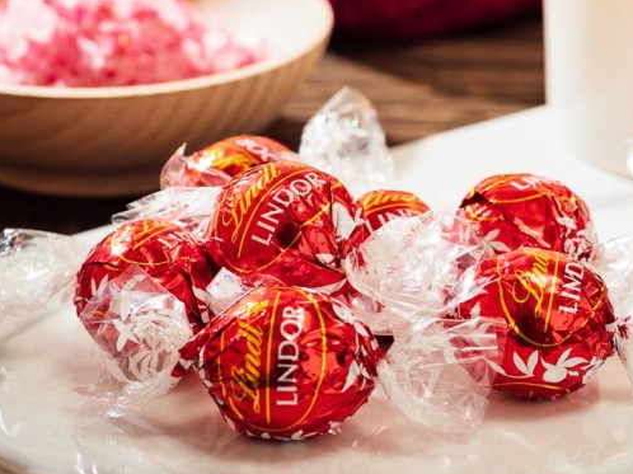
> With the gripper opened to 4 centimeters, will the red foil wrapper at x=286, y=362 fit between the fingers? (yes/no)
Yes.
